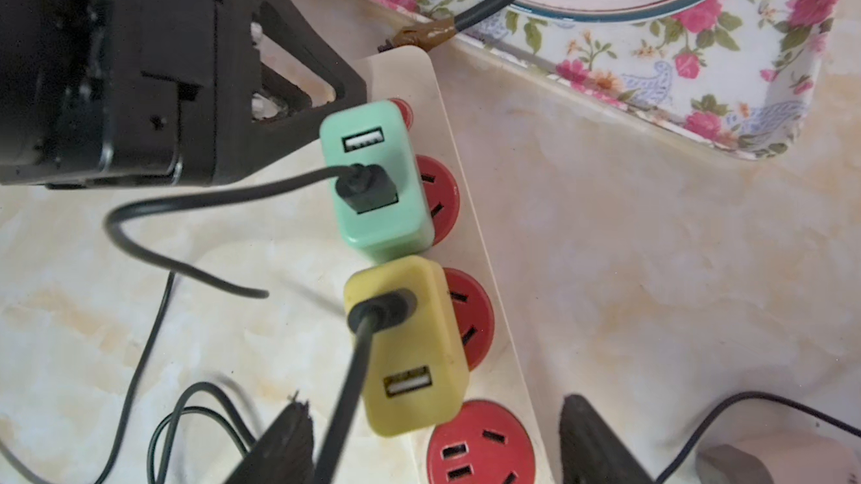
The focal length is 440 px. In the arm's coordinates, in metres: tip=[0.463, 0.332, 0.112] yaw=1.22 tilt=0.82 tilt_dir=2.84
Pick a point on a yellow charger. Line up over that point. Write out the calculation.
Yellow charger: pixel (409, 342)
Spot straight below the gripper: (441, 416)
Offset right in the picture ≈ -0.009 m
Offset up in the picture ≈ 0.017 m
Picture right, in the arm's axes = (cos(yaw), sin(yaw)) = (cos(1.22), sin(1.22)) = (0.344, 0.939)
Picture up, in the arm's axes = (-sin(yaw), cos(yaw)) = (-0.939, 0.344)
Move = offset right × picture right + offset up × picture up = -0.009 × (0.344, 0.939) + 0.017 × (-0.939, 0.344) = (-0.019, -0.003) m
Goal = tip + move = (0.463, 0.332) + (-0.019, -0.003) = (0.444, 0.329) m
Distance to move = √((-0.019)² + (-0.003)²) = 0.019 m
Lined up before the move (within 0.02 m)? 0.019 < 0.02, so yes
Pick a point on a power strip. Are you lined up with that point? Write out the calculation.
Power strip: pixel (405, 71)
Spot straight below the gripper: (441, 416)
Offset right in the picture ≈ -0.018 m
Offset up in the picture ≈ 0.124 m
Picture right, in the arm's axes = (cos(yaw), sin(yaw)) = (cos(1.22), sin(1.22)) = (0.344, 0.939)
Picture up, in the arm's axes = (-sin(yaw), cos(yaw)) = (-0.939, 0.344)
Move = offset right × picture right + offset up × picture up = -0.018 × (0.344, 0.939) + 0.124 × (-0.939, 0.344) = (-0.123, 0.026) m
Goal = tip + move = (0.463, 0.332) + (-0.123, 0.026) = (0.340, 0.358) m
Distance to move = √((-0.123)² + 0.026²) = 0.126 m
Lined up (within 0.02 m)? 0.126 ≥ 0.02, so no
